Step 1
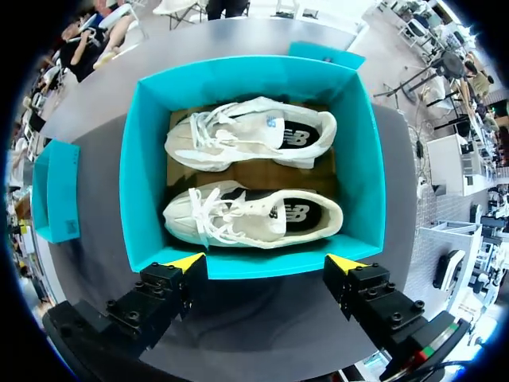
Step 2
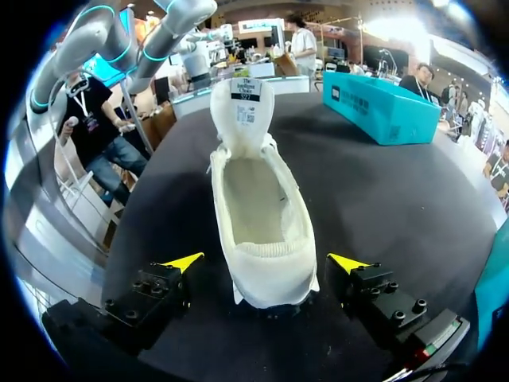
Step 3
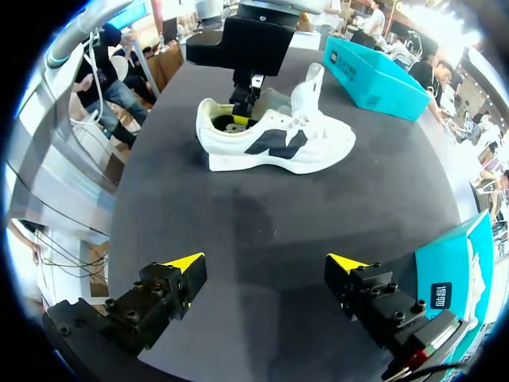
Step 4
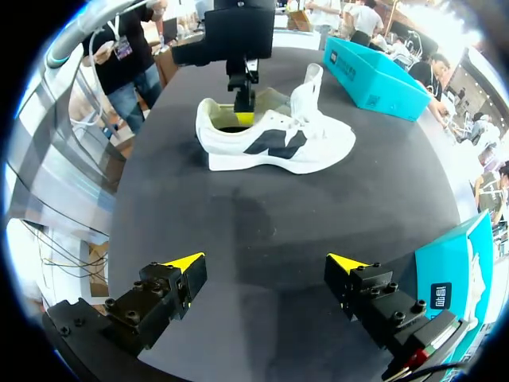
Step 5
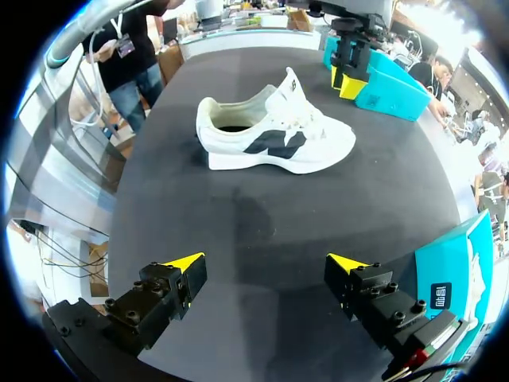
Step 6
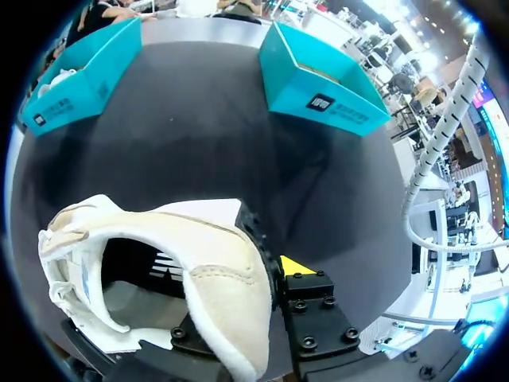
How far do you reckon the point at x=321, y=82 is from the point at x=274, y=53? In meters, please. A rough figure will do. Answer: 0.16
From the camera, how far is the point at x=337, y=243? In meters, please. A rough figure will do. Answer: 0.35
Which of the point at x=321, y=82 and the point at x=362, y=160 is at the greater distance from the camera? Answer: point at x=362, y=160
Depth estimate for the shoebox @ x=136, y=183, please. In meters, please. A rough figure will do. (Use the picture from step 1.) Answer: 0.20
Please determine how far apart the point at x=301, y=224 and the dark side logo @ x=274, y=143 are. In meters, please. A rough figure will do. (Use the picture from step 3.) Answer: 0.13
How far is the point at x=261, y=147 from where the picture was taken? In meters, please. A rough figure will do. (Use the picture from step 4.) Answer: 0.24
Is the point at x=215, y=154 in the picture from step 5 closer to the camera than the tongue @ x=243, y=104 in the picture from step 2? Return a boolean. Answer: False
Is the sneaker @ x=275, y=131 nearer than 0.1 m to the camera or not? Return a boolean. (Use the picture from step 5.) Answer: False
